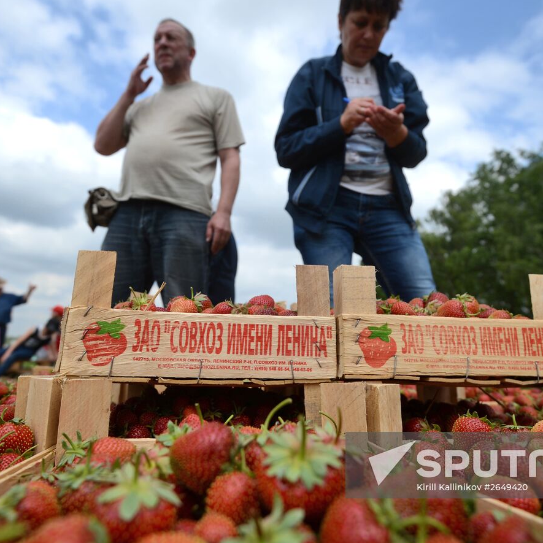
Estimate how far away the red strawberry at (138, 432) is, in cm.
49.2
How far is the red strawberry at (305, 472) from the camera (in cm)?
28.0
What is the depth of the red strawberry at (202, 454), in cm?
30.4
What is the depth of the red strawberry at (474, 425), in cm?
47.7
